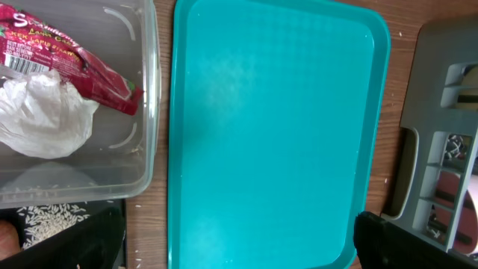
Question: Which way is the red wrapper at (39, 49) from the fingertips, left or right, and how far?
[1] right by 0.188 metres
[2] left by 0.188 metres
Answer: 2

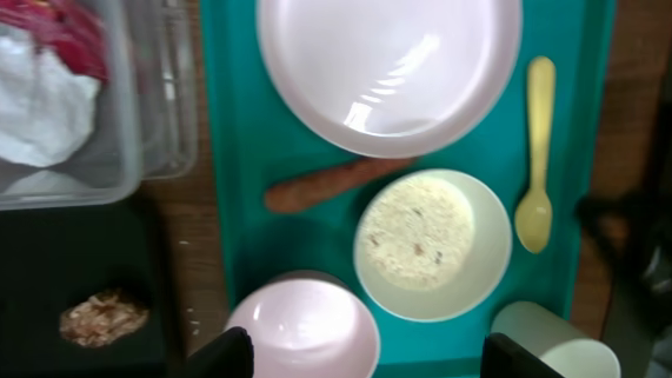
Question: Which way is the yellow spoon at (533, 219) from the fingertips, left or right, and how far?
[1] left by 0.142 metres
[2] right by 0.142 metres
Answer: 2

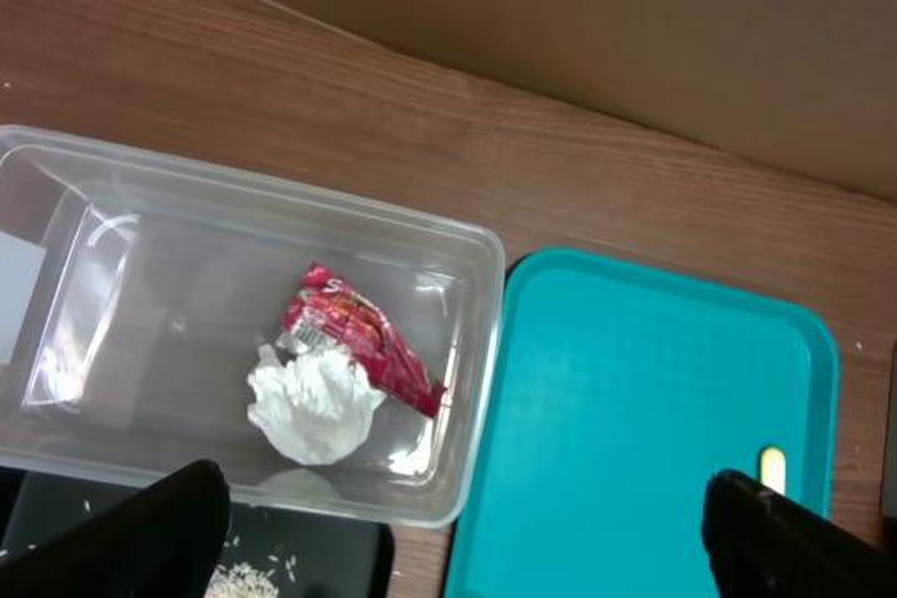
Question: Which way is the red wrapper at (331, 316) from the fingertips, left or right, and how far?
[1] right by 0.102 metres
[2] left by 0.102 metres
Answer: 2

